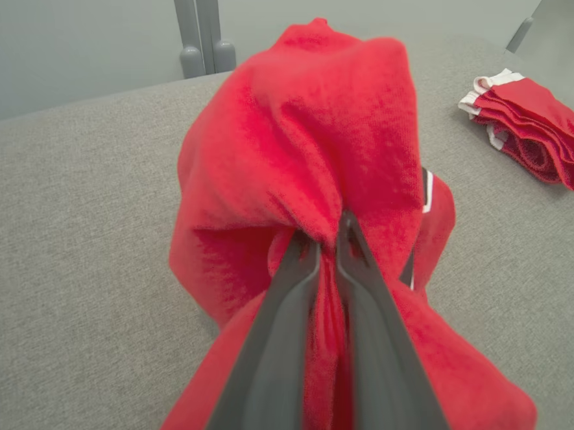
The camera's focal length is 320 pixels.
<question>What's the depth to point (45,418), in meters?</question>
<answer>0.178</answer>
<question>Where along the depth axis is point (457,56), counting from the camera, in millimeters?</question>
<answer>448</answer>
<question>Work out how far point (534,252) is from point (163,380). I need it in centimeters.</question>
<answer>30.7</answer>
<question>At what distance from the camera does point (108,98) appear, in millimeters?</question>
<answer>342</answer>
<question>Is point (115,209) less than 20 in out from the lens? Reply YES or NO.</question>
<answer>YES</answer>
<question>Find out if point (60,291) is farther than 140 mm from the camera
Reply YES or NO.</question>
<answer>YES</answer>
